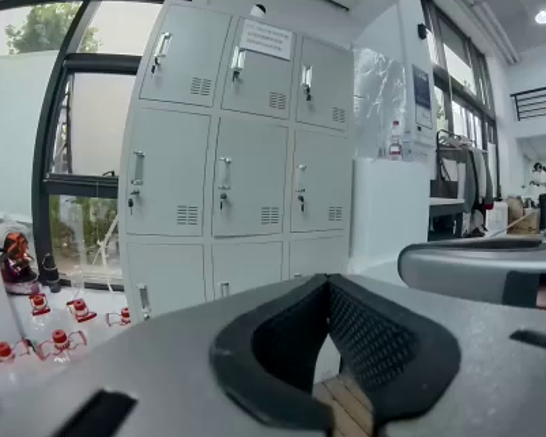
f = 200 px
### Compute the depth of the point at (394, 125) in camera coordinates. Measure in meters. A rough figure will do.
That's 0.89 meters.

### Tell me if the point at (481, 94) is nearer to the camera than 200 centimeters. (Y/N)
N

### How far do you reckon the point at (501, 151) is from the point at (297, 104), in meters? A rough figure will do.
I get 5.54 meters.

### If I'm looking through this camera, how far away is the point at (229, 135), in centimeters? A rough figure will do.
Estimated at 70 centimeters.

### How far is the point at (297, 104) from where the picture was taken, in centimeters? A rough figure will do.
Depth: 74 centimeters.

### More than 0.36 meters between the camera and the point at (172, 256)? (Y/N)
Y

